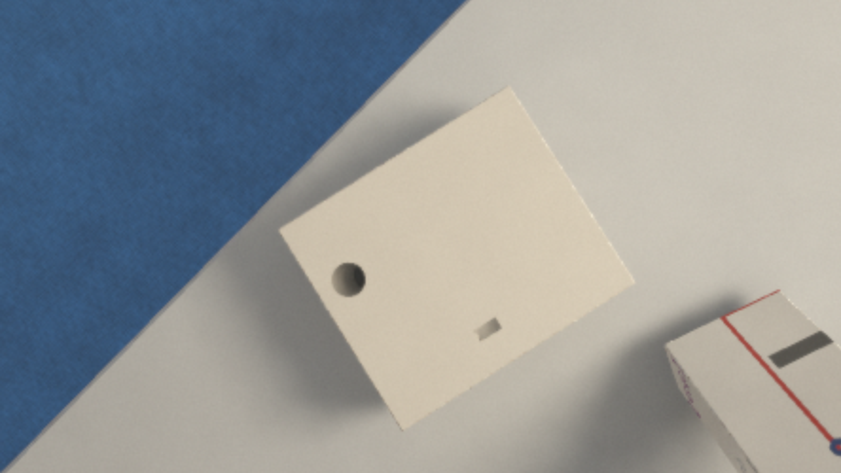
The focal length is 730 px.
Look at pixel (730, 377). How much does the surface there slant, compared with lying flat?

about 57°

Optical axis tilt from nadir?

about 5°

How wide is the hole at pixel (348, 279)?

about 1.1 cm

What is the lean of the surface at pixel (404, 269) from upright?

about 90°

